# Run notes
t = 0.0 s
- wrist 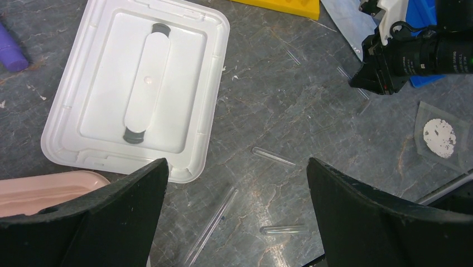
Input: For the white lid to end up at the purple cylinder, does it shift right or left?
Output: left
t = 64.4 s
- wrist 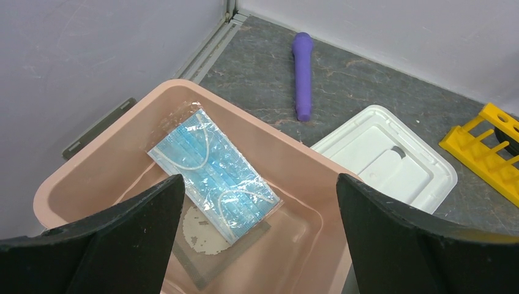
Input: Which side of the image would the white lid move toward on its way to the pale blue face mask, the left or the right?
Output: left
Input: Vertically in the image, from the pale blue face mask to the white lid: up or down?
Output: up
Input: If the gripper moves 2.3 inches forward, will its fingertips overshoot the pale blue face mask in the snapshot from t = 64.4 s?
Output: no
